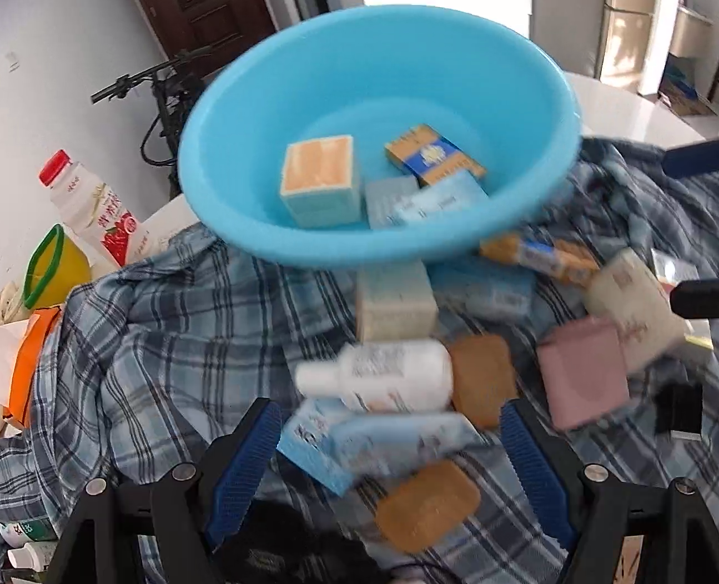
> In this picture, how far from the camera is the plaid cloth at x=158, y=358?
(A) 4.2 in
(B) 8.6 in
(B) 8.6 in
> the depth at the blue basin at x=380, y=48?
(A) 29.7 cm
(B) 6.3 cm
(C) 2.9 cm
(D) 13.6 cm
(A) 29.7 cm
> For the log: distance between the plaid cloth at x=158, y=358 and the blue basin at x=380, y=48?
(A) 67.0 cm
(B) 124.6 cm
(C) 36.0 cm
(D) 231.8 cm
(C) 36.0 cm
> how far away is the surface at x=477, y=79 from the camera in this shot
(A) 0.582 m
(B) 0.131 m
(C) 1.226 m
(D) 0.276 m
(D) 0.276 m
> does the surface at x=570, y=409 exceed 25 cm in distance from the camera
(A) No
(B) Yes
(A) No
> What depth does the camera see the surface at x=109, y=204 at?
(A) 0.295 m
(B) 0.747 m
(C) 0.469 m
(A) 0.295 m
